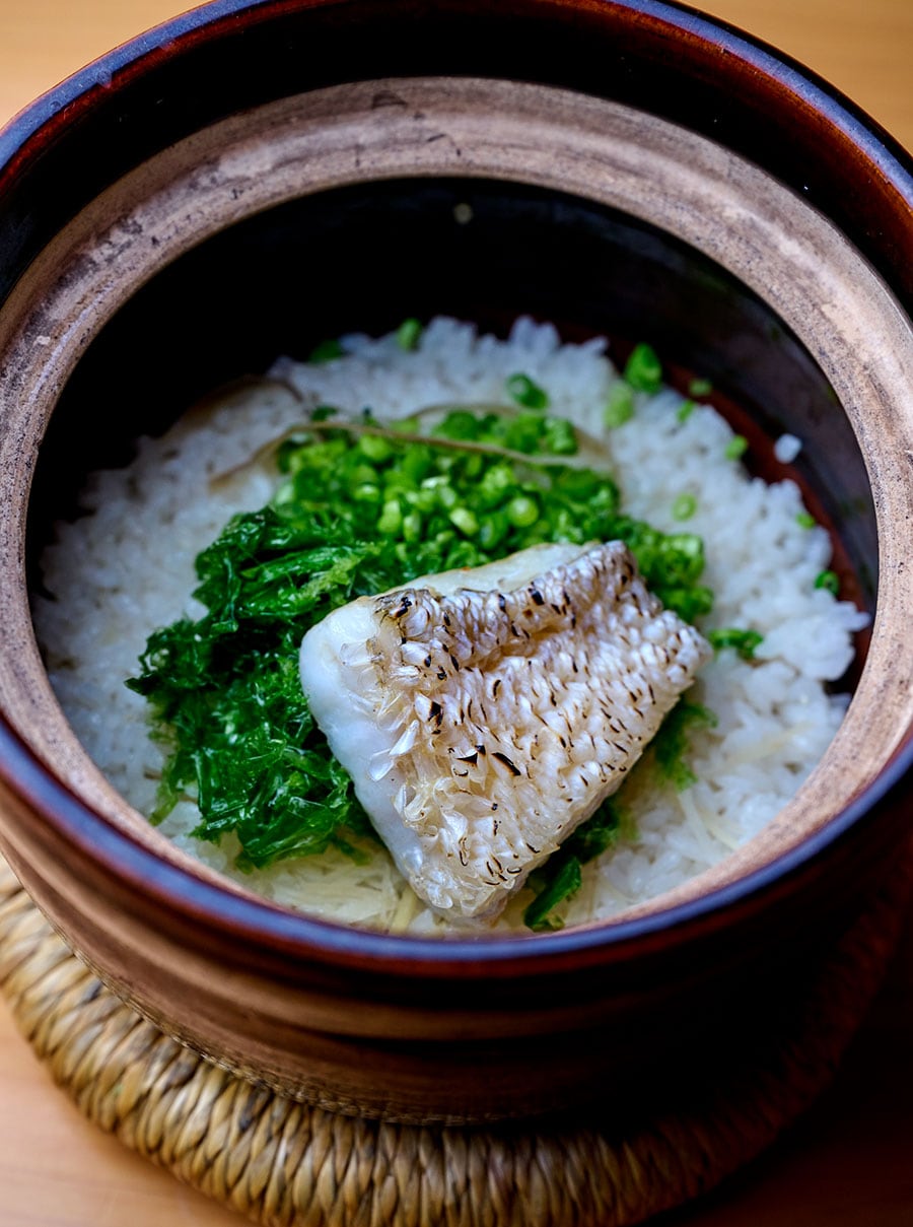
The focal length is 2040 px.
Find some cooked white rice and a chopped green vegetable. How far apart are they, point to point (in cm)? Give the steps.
Cooked white rice: at (655, 467), depth ≈ 41.8 cm
Chopped green vegetable: at (339, 561), depth ≈ 37.7 cm
Difference in the image plane ≈ 6.6 cm
Depth difference = 41.8 - 37.7 = 4.1 cm
Distance = sqrt(difference in the image plane^2 + depth difference^2) = sqrt(6.6^2 + 4.1^2) = 7.8 cm
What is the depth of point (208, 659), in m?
0.373
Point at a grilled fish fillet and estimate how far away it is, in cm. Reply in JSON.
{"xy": [496, 710], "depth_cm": 35.3}
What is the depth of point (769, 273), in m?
0.382
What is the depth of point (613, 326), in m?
0.427
